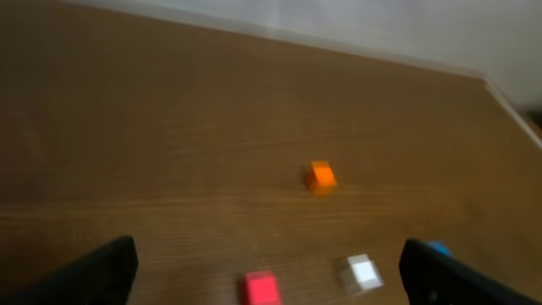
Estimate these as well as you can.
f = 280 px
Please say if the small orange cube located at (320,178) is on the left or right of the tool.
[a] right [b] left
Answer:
a
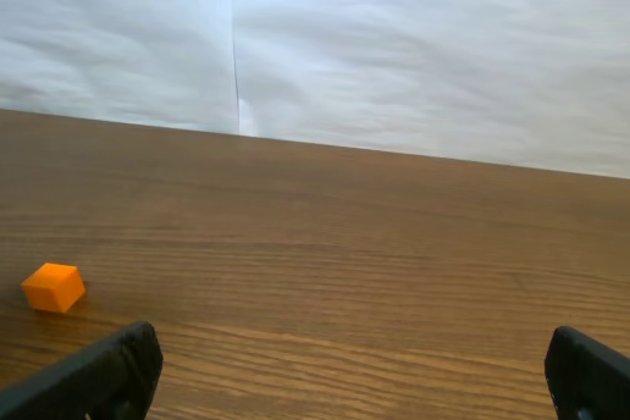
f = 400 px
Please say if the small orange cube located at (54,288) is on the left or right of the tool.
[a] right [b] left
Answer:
b
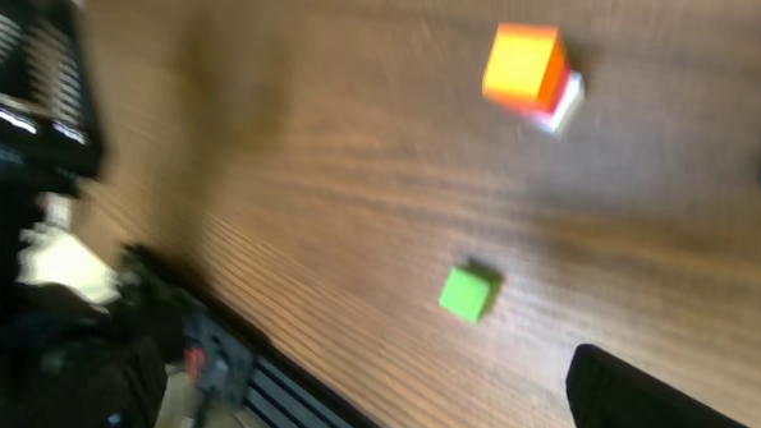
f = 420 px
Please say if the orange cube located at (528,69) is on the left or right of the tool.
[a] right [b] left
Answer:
a
